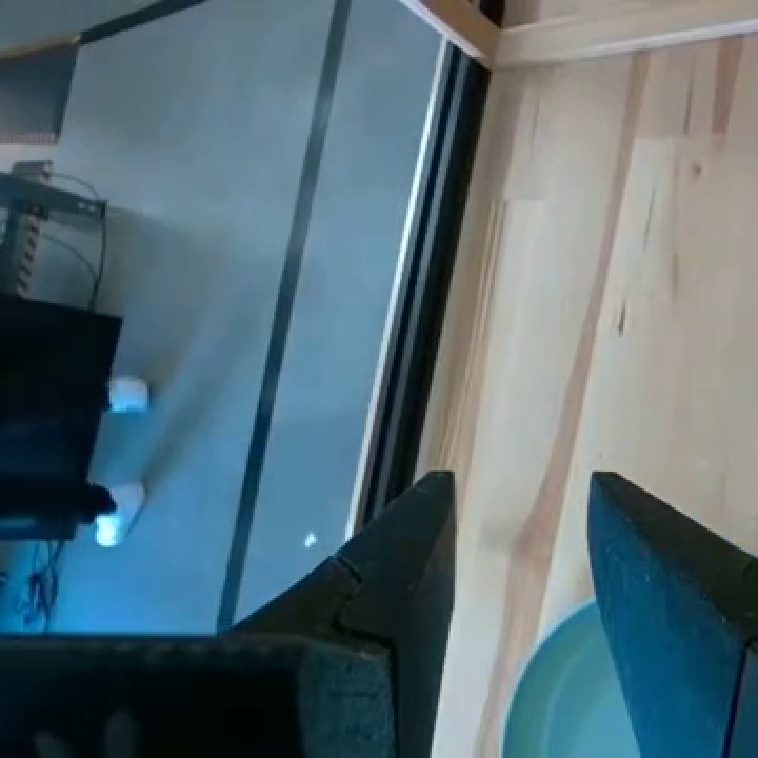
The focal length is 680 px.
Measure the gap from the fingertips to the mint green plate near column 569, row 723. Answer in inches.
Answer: 9.5
